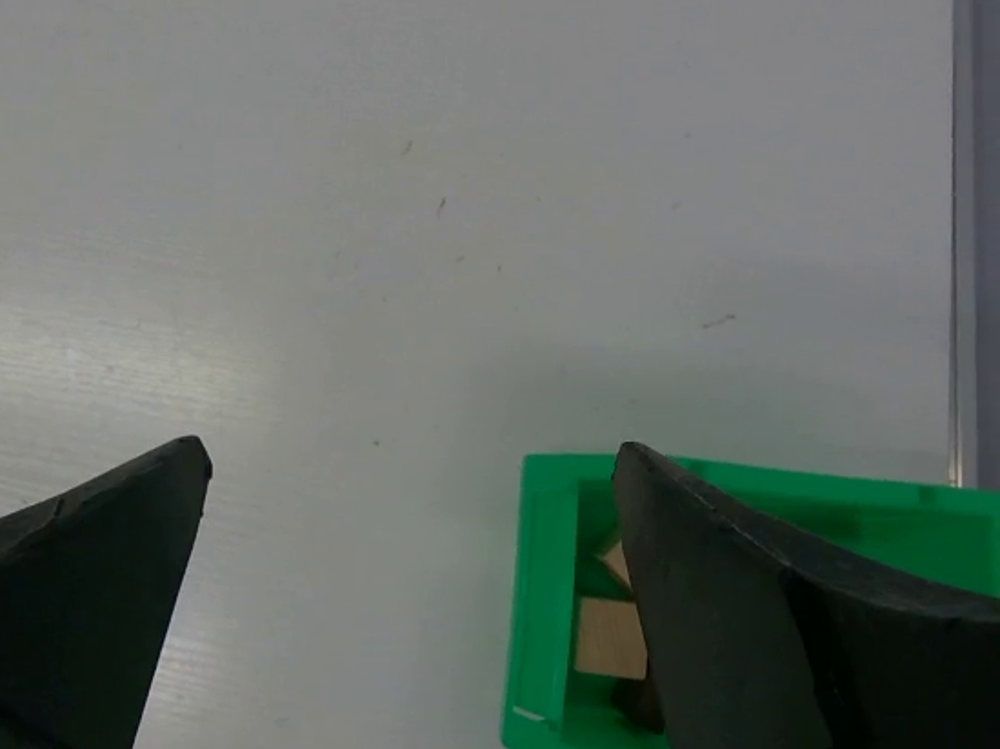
Q1. Are my fingertips within 20 centimeters of the green plastic bin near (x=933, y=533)?
A) Yes
B) No
A1. B) No

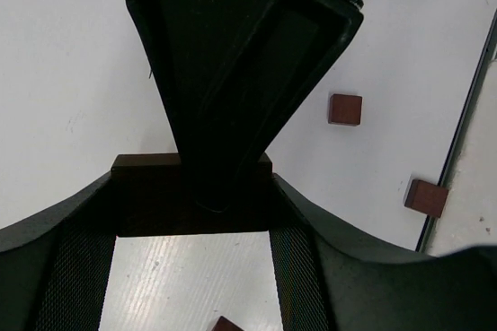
Q2. Are my fingertips within 10 centimeters of the dark brown wooden brick near (x=426, y=197)?
A) Yes
B) No
A2. B) No

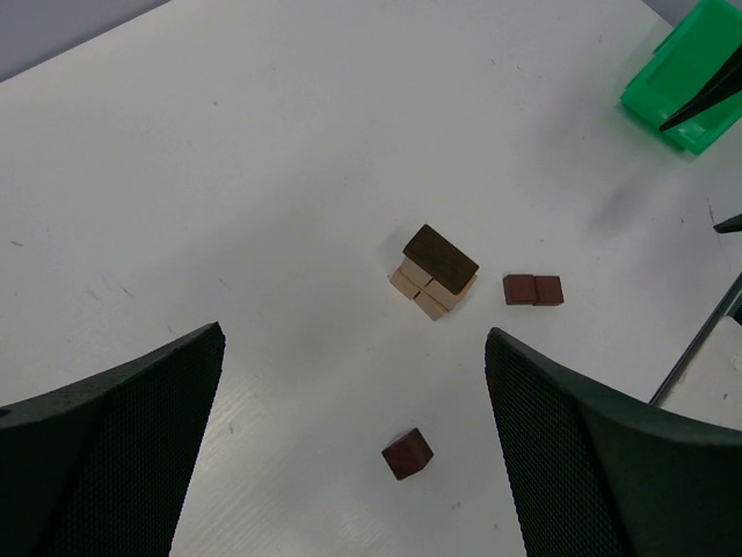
Q3. Are my fingertips within 18 centimeters of the small dark brown wooden cube near (x=550, y=295)?
A) No
B) Yes
A3. A) No

